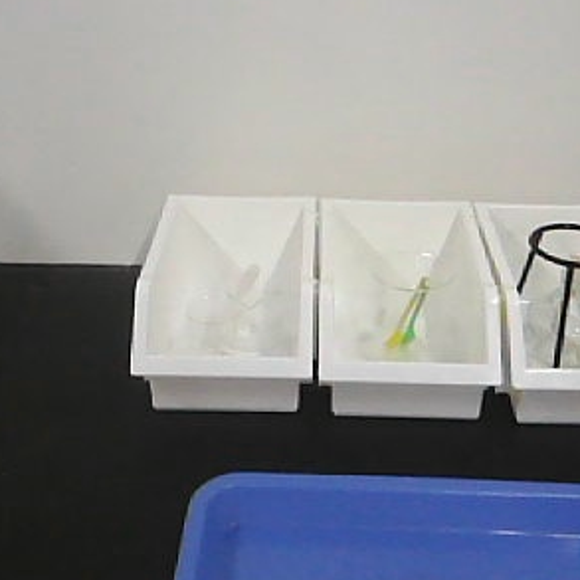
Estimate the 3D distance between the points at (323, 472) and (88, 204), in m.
0.470
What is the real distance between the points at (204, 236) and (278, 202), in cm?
8.5
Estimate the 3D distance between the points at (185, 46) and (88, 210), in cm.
22.0
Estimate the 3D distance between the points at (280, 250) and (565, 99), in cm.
33.8
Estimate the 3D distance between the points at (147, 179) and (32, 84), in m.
0.157
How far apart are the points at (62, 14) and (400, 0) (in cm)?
34.5
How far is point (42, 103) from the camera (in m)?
1.041
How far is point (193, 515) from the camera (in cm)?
71.1
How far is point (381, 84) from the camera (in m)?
1.024
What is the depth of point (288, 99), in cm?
103.6
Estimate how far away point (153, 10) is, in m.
0.996
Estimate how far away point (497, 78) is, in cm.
101.3
